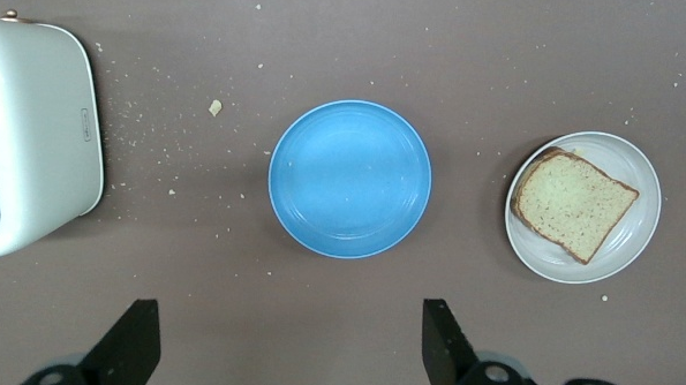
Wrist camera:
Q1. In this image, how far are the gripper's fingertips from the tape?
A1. not found

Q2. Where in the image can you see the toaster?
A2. (29, 146)

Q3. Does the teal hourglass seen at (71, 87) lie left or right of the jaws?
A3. teal hourglass not found

